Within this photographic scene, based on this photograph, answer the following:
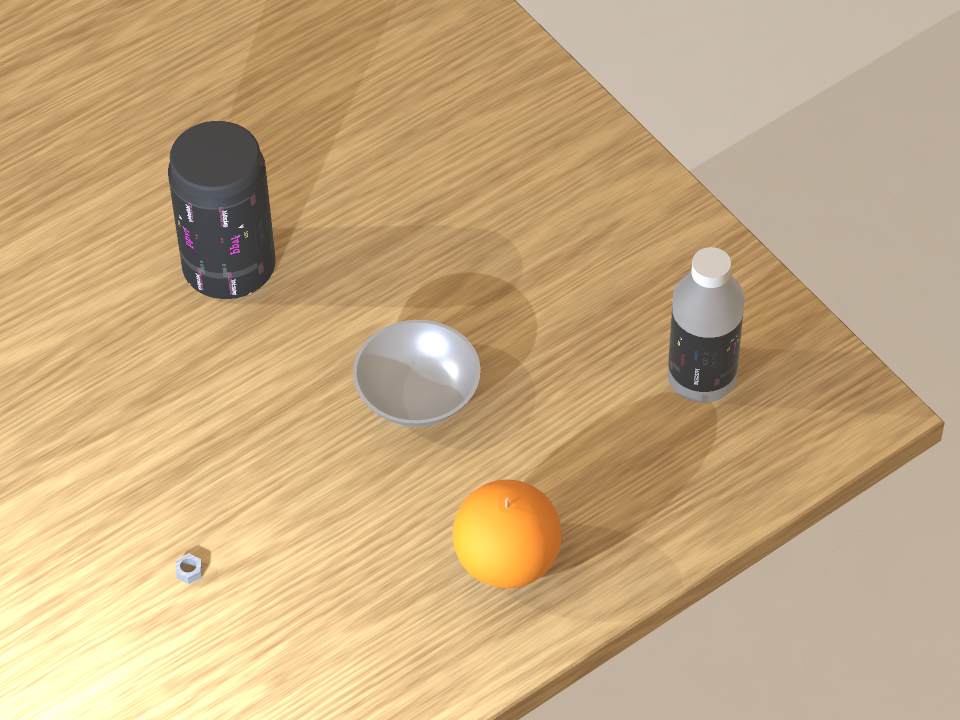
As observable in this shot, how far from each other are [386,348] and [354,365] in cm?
3.9

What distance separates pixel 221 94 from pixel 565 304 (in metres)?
0.376

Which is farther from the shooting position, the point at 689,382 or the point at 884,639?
the point at 884,639

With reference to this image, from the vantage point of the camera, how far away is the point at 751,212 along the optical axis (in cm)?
335.9

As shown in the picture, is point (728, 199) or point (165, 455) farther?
point (728, 199)

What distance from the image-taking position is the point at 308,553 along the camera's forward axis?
7.697 ft

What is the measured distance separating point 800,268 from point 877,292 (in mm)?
89

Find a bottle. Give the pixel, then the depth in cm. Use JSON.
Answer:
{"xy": [706, 329], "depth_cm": 234.6}

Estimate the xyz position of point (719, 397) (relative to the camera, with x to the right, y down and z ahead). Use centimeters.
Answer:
(19.3, 3.0, 242.6)

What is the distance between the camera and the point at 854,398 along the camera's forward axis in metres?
2.427

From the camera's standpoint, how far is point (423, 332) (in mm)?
2443

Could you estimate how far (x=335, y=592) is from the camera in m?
2.325

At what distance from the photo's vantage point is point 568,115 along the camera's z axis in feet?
8.550

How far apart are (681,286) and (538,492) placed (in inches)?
7.93

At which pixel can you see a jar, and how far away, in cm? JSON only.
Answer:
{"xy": [221, 209], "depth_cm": 239.0}

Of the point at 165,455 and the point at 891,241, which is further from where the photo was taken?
the point at 891,241

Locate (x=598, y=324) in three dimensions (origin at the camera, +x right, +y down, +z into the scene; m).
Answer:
(0.098, -0.029, 2.473)

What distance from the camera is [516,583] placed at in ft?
7.513

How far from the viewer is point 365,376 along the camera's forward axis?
2424mm
